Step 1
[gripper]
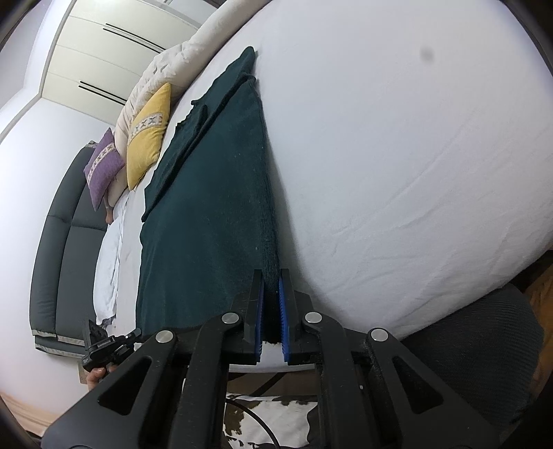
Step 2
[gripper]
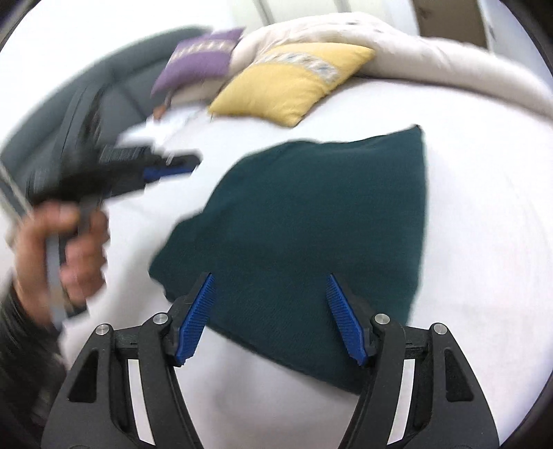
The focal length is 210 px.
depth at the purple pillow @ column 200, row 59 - 75.7 cm.
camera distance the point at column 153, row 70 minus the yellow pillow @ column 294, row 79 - 58.9 cm.
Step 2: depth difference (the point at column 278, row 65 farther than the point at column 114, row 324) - 27.6 cm.
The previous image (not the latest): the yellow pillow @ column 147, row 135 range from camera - 71.4 cm.
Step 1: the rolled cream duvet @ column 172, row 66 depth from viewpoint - 66.9 cm.
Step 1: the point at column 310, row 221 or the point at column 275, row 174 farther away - The point at column 275, row 174.
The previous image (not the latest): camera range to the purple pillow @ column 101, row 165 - 98.1 cm.
